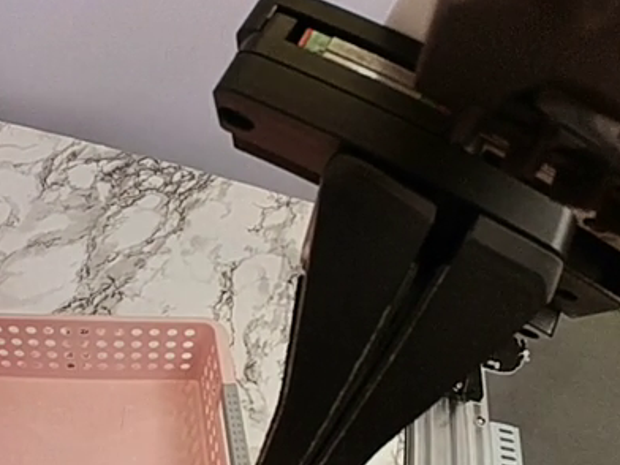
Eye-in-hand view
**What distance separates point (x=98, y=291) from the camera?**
around 52.2 centimeters

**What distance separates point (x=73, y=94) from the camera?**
around 71.2 centimeters

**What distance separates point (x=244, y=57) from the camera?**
around 9.2 centimeters

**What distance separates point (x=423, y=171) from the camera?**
around 8.8 centimeters

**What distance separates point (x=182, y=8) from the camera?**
around 62.7 centimeters

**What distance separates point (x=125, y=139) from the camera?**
around 74.9 centimeters

